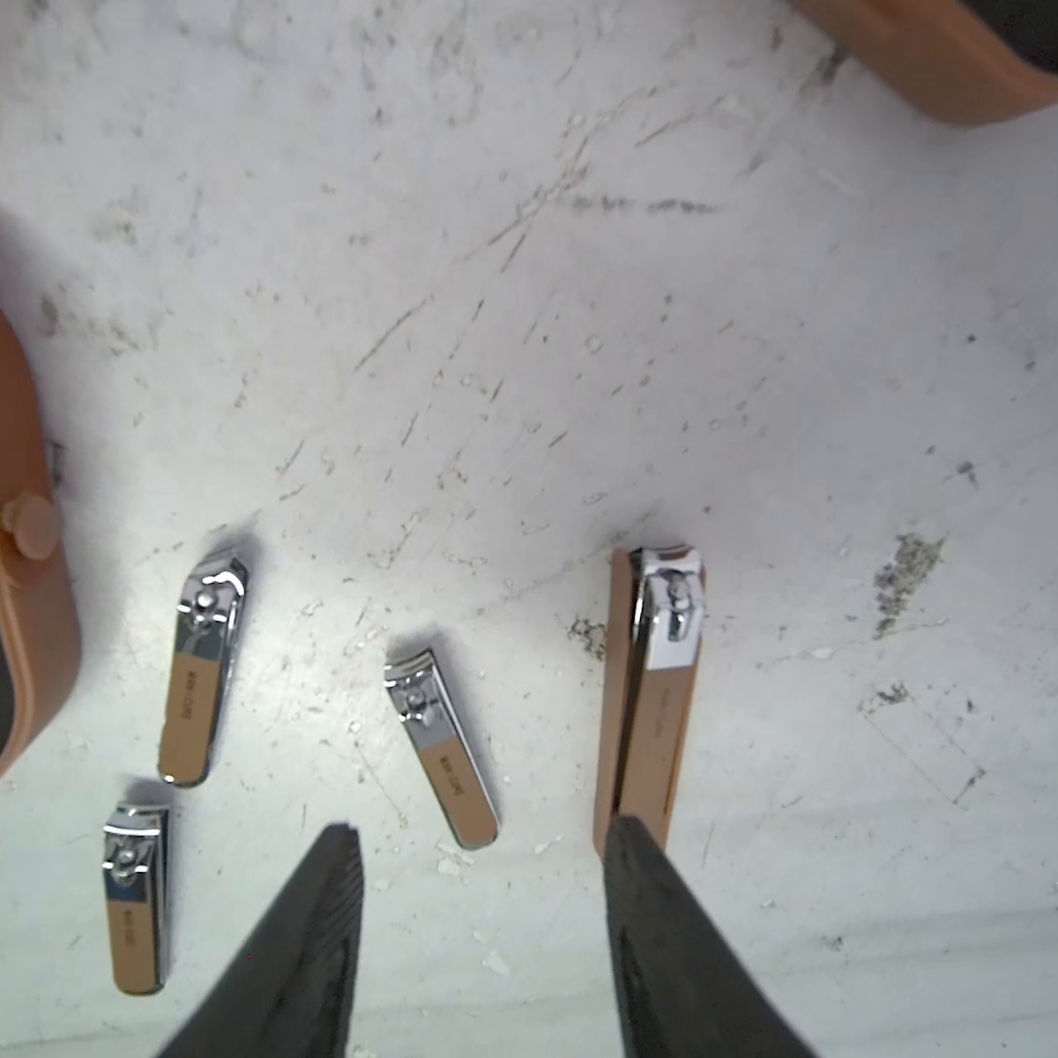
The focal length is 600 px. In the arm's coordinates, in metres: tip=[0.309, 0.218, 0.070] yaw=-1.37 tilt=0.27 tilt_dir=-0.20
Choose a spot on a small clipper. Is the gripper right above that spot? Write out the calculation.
Small clipper: pixel (413, 681)
Where the gripper would land: (458, 691)
Error right in the picture ≈ -0.011 m
Error up in the picture ≈ 0.007 m
Picture right, in the arm's axes = (cos(yaw), sin(yaw)) = (cos(-1.37), sin(-1.37)) = (0.199, -0.980)
Picture up, in the arm's axes = (-sin(yaw), cos(yaw)) = (0.980, 0.199)
Move = error right × picture right + error up × picture up = -0.011 × (0.199, -0.980) + 0.007 × (0.980, 0.199) = (0.005, 0.012) m
Target = tip + move = (0.309, 0.218) + (0.005, 0.012) = (0.314, 0.230) m
Distance to move = √(0.005² + 0.012²) = 0.013 m
Lined up (within 0.02 m)? 0.013 < 0.02, so yes
